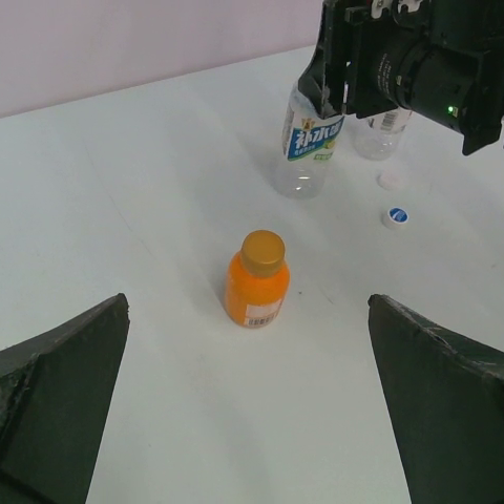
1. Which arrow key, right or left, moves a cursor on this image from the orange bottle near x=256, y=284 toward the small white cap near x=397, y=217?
Right.
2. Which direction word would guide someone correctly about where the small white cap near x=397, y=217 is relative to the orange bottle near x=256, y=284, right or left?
Right.
